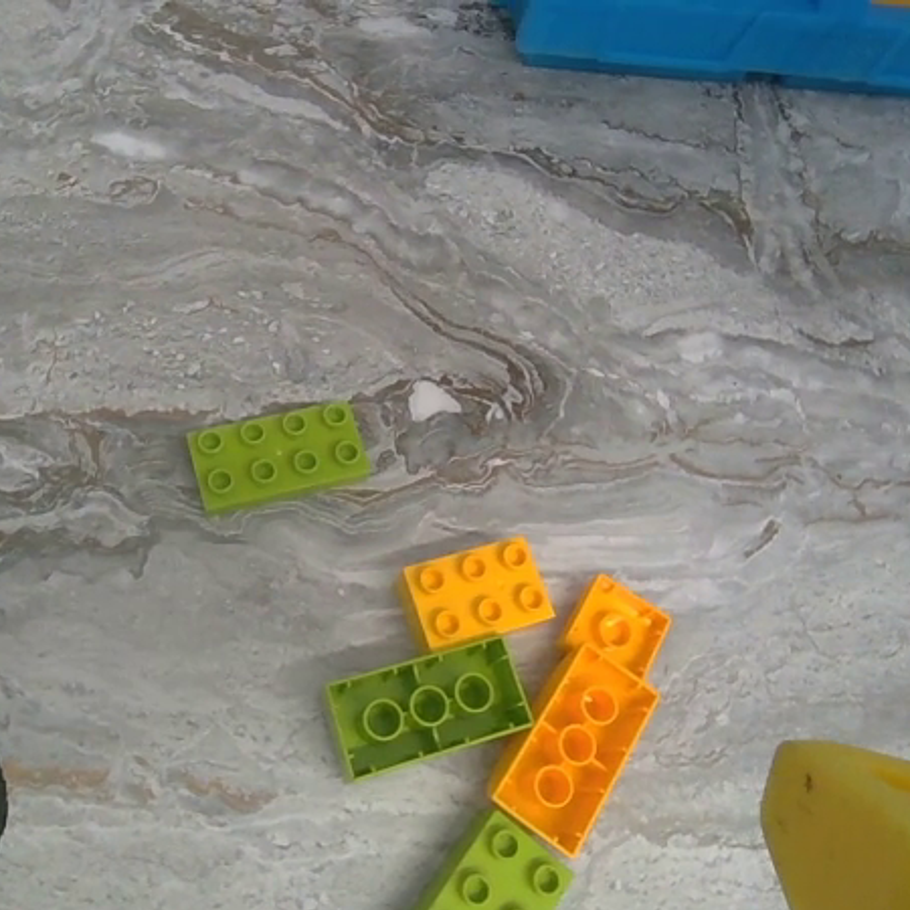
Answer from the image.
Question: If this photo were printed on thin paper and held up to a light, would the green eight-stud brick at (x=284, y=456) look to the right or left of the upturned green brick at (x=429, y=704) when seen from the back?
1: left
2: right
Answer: 2

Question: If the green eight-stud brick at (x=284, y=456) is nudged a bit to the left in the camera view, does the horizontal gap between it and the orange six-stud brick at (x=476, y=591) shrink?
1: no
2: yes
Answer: 1

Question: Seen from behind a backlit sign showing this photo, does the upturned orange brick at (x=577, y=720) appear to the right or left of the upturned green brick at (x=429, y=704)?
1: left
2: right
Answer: 1

